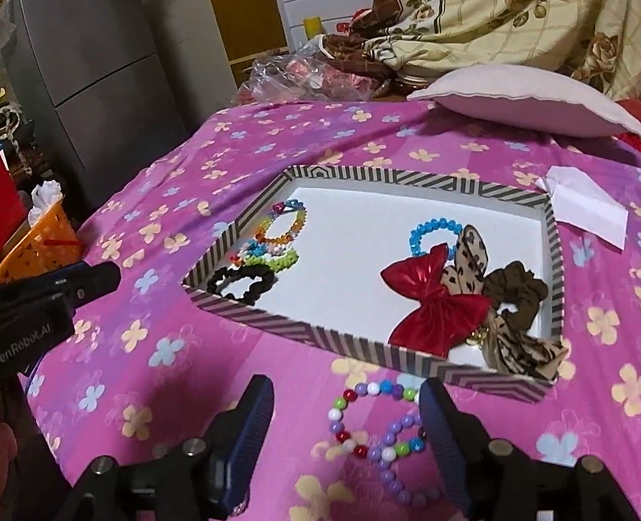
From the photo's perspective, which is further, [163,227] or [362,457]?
[163,227]

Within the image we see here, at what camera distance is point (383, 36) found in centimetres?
85.9

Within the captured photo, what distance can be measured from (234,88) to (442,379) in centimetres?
167.1

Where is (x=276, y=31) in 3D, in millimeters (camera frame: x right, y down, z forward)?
(-197, -965, 1120)

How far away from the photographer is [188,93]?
155.6 centimetres

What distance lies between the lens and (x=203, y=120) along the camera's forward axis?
5.494 ft

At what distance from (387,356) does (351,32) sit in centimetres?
110.6

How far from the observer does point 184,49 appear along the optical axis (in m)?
1.367

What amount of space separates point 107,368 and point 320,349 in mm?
247

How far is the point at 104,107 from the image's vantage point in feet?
3.292

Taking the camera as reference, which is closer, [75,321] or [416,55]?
[75,321]

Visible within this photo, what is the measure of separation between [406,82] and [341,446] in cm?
90.9

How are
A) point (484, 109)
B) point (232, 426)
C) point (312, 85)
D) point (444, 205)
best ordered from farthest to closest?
point (312, 85), point (484, 109), point (444, 205), point (232, 426)

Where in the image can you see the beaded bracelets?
[390,438]

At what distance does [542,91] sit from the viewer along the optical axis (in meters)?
0.377

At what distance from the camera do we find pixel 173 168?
673mm

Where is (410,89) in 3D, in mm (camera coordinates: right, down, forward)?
(242, -490, 810)

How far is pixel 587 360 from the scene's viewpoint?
0.186 metres
